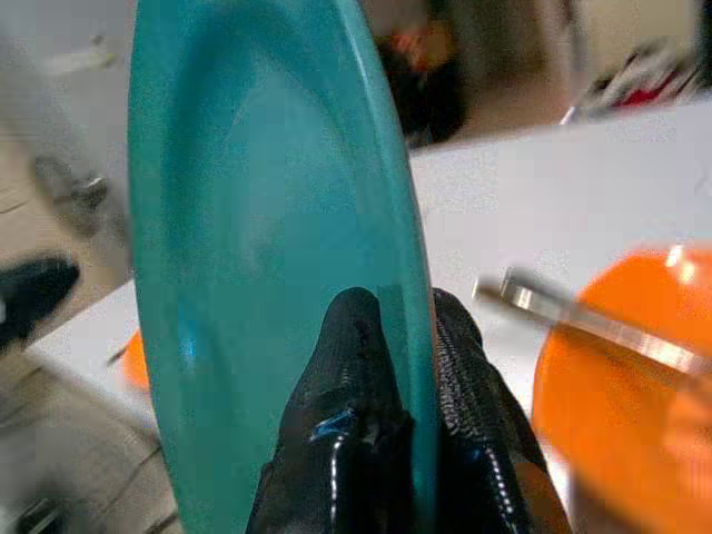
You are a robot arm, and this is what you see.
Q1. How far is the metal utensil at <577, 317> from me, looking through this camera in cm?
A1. roughly 23.8 cm

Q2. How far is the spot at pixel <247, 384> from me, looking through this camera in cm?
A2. roughly 17.8 cm

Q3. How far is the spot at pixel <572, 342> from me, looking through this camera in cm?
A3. roughly 23.6 cm

